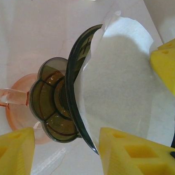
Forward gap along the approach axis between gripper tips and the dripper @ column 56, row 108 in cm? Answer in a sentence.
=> Looking down the gripper's axis, the fingertips are behind the dripper @ column 56, row 108 by 7.0 centimeters.
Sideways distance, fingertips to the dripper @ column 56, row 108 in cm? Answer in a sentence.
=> Lining my fingers up with the dripper @ column 56, row 108 takes a sideways move of 1.1 centimeters left.
